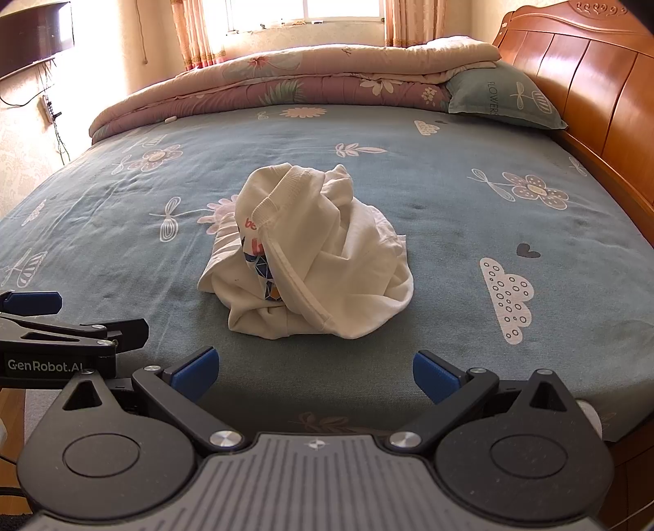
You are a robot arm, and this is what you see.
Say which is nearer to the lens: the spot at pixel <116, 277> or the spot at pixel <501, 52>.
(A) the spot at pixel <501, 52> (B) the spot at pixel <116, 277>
(B)

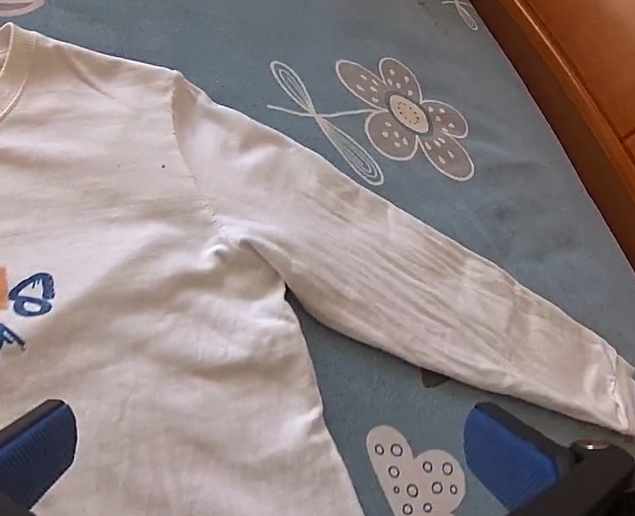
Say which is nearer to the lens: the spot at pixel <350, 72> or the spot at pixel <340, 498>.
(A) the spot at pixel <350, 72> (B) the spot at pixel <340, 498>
(B)

